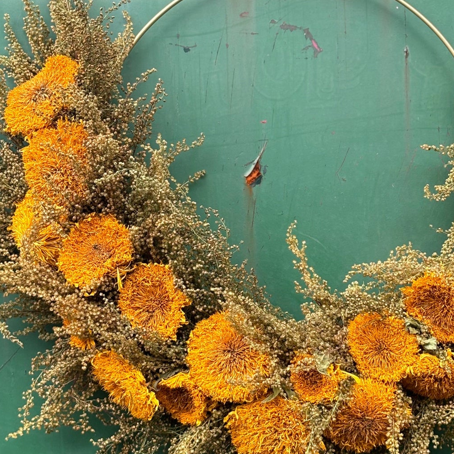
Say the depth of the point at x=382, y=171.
78.0 cm
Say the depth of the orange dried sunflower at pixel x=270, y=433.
66.0 cm
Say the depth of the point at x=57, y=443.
77.1 cm
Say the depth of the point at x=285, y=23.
78.4 cm
